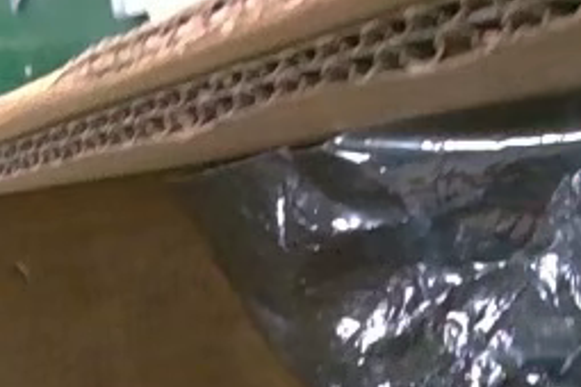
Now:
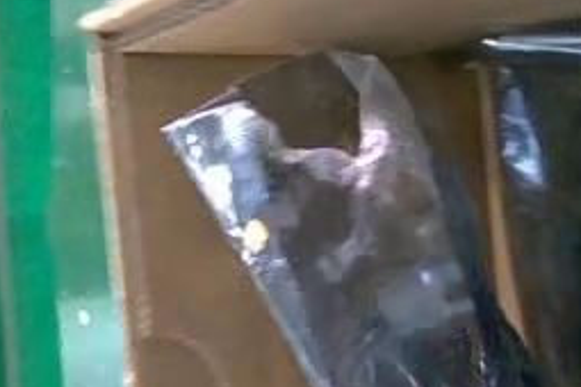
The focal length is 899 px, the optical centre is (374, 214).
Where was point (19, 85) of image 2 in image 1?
out of view
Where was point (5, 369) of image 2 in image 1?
out of view
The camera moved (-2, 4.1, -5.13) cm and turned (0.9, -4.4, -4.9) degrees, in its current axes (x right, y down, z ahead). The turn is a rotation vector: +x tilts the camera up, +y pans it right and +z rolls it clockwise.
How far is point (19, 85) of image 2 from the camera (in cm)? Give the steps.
In image 1: out of view, so can't triangulate
Depth by eye ≈ 141.2 cm
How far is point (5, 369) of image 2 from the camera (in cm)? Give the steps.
In image 1: out of view, so can't triangulate
Depth by eye ≈ 104.4 cm
